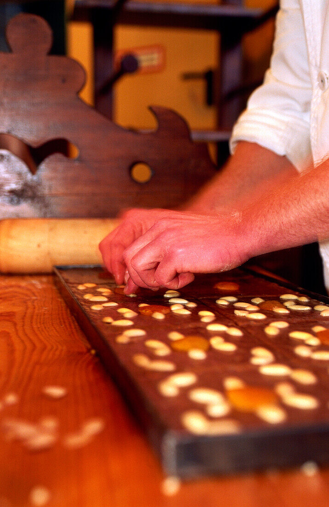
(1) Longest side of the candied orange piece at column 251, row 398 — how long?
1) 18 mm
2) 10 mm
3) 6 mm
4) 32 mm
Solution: 4) 32 mm
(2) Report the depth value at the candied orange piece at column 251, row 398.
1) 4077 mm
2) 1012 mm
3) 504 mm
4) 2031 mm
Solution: 3) 504 mm
